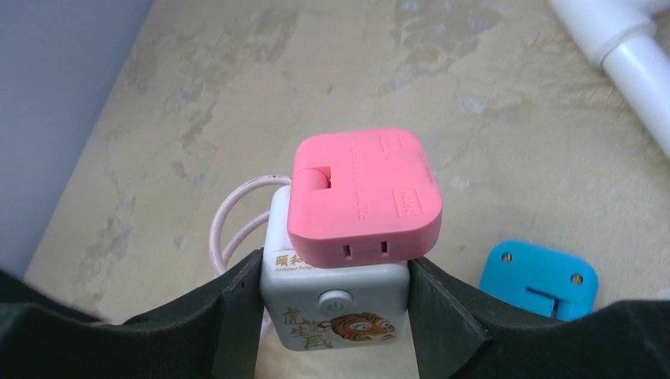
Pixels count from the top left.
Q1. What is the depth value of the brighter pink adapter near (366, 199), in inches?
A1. 4.7 in.

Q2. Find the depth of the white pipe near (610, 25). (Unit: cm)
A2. 20.0 cm.

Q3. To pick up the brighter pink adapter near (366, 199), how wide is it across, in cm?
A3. 5.3 cm.

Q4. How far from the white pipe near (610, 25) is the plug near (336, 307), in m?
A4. 0.226 m.

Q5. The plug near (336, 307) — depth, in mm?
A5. 127 mm.

